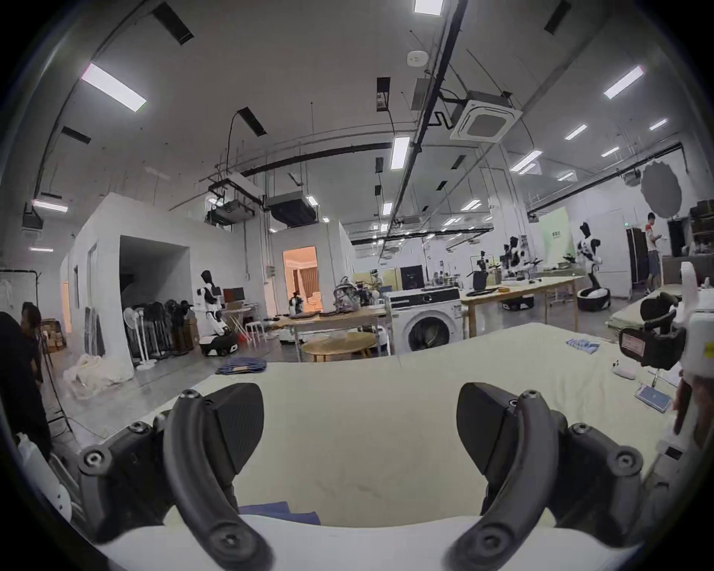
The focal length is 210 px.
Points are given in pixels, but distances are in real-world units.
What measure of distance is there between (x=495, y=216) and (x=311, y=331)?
715.6 centimetres

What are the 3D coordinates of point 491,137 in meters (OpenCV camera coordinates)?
(2.431, -2.703, 2.705)

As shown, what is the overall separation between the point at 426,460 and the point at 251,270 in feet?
21.852

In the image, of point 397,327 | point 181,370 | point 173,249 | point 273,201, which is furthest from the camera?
point 273,201

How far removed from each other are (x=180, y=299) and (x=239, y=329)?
5.948ft

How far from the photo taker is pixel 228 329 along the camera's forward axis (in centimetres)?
345.2

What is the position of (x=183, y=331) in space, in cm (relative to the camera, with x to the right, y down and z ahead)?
(-388.4, 101.0, 361.2)

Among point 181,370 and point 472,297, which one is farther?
point 181,370

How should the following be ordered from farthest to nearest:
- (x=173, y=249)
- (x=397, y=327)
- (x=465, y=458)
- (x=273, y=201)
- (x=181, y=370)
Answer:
1. (x=273, y=201)
2. (x=173, y=249)
3. (x=181, y=370)
4. (x=397, y=327)
5. (x=465, y=458)

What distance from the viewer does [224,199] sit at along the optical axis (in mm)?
4691

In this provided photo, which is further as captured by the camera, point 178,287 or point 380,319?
point 178,287

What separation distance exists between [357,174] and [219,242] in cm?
549.3

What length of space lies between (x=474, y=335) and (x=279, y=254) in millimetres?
6399

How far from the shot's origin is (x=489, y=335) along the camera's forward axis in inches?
44.15

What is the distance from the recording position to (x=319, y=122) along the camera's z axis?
14.606 ft

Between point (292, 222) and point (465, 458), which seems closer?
point (465, 458)

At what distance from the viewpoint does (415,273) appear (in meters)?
8.315

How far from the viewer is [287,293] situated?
264.11 inches

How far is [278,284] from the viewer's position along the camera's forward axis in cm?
666.8

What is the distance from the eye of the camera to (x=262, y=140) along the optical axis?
468.6 cm

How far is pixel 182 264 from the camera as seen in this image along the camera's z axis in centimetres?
400.3

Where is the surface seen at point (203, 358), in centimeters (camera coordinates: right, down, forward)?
(-279.7, 132.8, 306.0)

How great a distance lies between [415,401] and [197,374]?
317.5 centimetres
